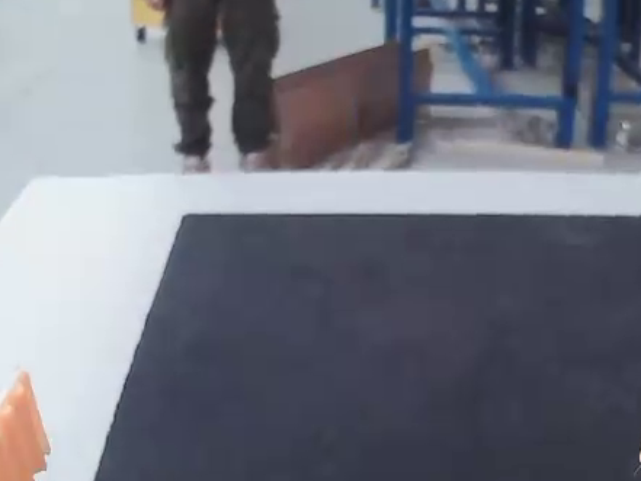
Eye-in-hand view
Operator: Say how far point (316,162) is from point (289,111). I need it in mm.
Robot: 253 mm
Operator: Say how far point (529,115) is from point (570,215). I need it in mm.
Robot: 2641 mm
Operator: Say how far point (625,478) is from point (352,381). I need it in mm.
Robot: 250 mm
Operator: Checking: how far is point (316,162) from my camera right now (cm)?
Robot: 309.7 cm
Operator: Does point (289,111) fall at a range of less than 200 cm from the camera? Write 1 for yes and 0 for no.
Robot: 0
